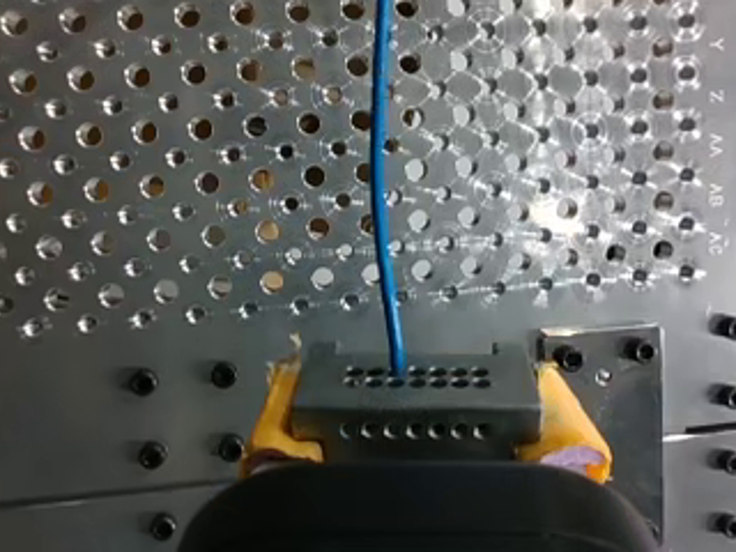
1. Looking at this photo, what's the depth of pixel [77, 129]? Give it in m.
0.262 m.
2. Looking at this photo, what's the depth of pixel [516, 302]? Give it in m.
0.280 m.
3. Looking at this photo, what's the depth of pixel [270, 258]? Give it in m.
0.272 m.
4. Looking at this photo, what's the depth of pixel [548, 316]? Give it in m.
0.282 m.
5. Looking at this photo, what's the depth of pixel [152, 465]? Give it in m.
0.276 m.
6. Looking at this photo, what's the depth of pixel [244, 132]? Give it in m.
0.265 m.
